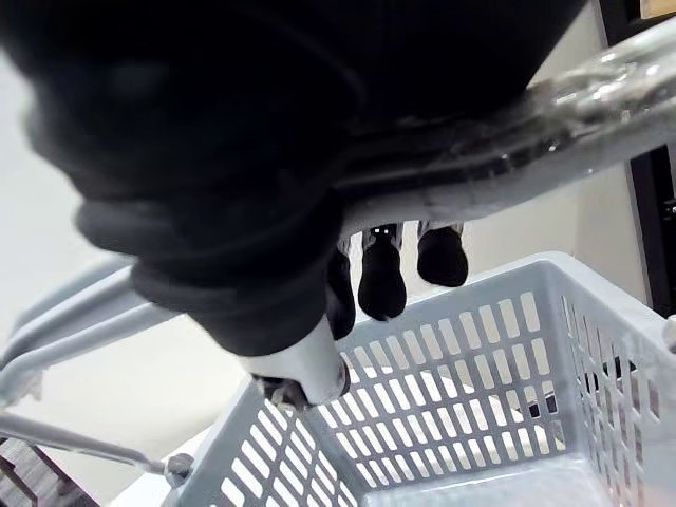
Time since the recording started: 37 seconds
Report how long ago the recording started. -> The recording started 37 seconds ago.
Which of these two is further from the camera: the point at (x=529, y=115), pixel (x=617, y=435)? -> pixel (x=617, y=435)
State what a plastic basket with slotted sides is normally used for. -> Holding laundry or other items.
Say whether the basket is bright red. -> No, the basket is light grey.
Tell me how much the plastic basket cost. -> Can't tell from the photo.
